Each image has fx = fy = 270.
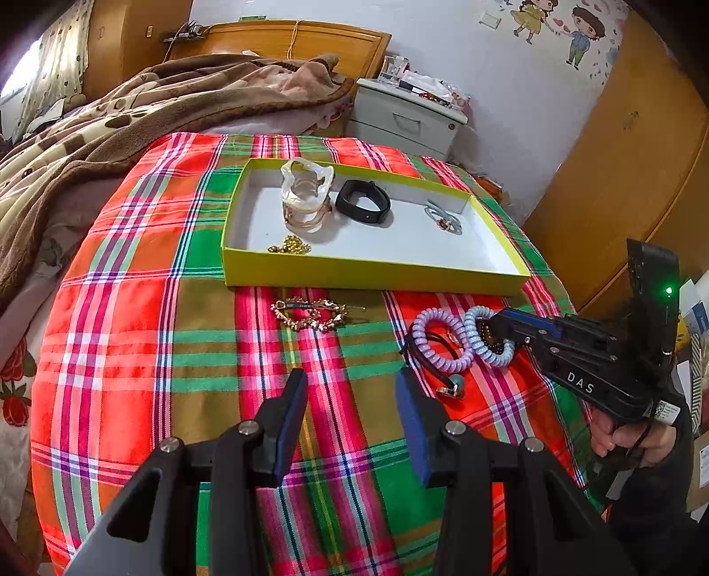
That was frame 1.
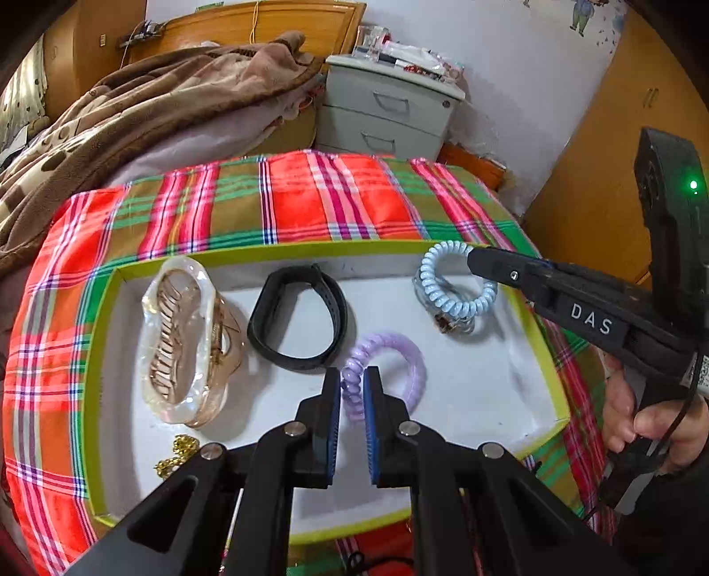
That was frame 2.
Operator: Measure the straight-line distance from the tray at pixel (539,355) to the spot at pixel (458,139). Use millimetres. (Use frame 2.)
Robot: About 1021 mm.
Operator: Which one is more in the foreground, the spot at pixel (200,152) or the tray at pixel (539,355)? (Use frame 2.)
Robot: The tray at pixel (539,355).
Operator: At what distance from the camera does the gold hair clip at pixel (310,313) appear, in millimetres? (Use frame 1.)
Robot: About 184 mm.
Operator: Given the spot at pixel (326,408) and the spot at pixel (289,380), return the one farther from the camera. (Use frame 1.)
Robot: The spot at pixel (326,408).
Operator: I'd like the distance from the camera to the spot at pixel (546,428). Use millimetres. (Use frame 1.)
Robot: About 168 mm.
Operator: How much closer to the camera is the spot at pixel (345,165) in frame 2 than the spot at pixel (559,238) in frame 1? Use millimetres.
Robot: 661 mm.
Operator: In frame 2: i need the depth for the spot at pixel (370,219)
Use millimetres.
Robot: About 232 mm.
